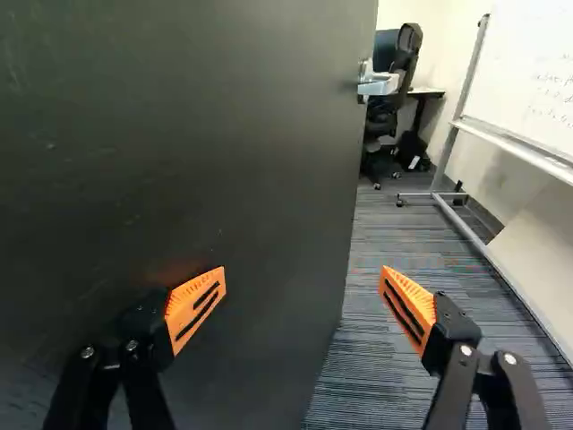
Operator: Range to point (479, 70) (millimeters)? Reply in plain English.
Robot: Estimated at 1218 millimetres.
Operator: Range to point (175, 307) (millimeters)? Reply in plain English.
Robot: Estimated at 127 millimetres.
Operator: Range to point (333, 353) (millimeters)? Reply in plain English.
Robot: Estimated at 925 millimetres.
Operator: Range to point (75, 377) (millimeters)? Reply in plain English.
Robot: Estimated at 88 millimetres.
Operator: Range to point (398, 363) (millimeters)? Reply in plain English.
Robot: Estimated at 875 millimetres.
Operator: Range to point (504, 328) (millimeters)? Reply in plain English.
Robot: Estimated at 944 millimetres.
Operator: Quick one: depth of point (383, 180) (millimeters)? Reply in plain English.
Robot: It's 2263 millimetres away.
